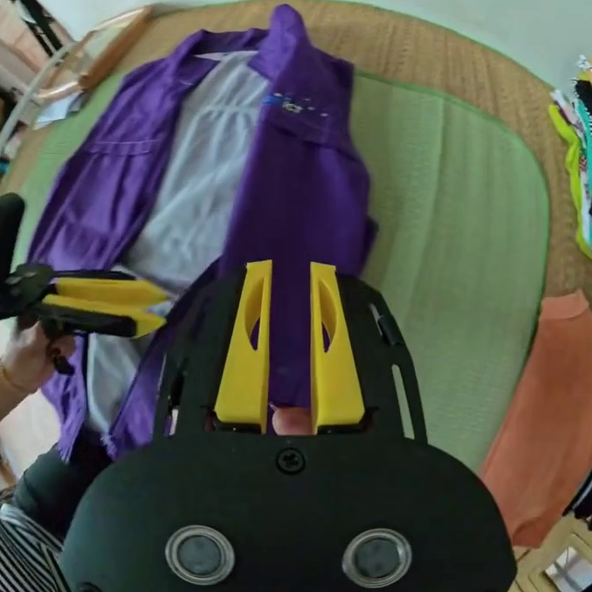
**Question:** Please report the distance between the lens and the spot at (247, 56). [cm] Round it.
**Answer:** 32 cm

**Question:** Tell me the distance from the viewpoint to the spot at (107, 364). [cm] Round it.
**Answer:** 29 cm

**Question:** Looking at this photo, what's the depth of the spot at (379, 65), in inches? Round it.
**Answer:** 12 in

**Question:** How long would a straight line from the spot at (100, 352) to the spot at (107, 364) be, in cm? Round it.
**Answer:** 2 cm

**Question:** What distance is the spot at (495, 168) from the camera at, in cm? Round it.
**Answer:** 27 cm

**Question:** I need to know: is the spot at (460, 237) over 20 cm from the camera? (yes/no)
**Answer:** Yes

